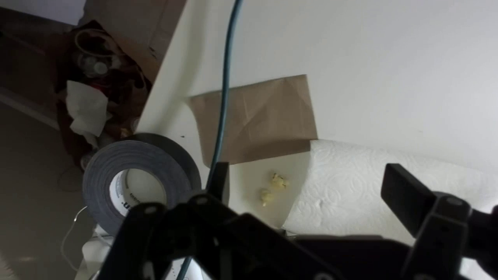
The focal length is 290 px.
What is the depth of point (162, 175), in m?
0.379
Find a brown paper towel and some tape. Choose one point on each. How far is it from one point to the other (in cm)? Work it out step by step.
Brown paper towel: pixel (270, 128), depth ≈ 39.7 cm
Tape: pixel (146, 152), depth ≈ 37.4 cm
Offset across the image ≈ 16.8 cm
Depth offset = 39.7 - 37.4 = 2.3 cm
Straight-line distance = sqrt(offset across the image^2 + depth offset^2) = sqrt(16.8^2 + 2.3^2) = 17.0 cm
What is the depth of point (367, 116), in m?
0.383
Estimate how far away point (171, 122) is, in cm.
41.0
